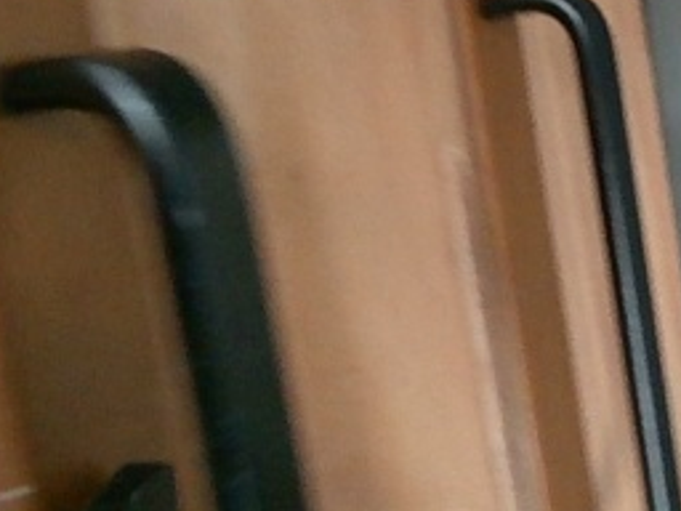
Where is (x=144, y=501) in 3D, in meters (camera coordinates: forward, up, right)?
(0.143, -0.031, -0.024)

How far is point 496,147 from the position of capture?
26.4 centimetres

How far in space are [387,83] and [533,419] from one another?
0.099 metres

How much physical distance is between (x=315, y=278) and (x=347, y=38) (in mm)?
52

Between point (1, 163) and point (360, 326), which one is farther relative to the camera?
point (360, 326)

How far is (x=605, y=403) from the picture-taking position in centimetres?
30.3

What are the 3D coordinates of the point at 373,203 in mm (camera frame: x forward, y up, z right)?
(225, 11, 7)

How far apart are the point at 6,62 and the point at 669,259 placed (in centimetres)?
26.8

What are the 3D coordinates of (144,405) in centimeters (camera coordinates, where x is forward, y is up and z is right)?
(15.8, -2.1, -2.7)

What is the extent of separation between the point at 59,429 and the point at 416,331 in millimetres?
94

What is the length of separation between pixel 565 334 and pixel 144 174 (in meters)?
0.165

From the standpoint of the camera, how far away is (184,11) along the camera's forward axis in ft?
0.612

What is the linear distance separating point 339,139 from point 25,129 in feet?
0.246

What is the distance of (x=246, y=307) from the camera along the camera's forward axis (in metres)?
0.157

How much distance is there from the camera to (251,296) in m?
0.158

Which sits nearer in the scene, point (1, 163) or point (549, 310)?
point (1, 163)

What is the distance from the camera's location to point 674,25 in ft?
1.156

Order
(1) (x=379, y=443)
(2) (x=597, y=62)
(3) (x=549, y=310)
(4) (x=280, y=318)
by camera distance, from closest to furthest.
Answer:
(4) (x=280, y=318), (1) (x=379, y=443), (2) (x=597, y=62), (3) (x=549, y=310)

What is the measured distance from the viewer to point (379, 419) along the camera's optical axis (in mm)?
223

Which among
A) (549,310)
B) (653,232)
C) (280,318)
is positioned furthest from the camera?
(653,232)

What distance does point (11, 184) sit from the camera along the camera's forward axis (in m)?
0.158

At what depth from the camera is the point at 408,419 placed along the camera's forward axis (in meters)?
0.230

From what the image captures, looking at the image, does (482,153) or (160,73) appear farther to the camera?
(482,153)
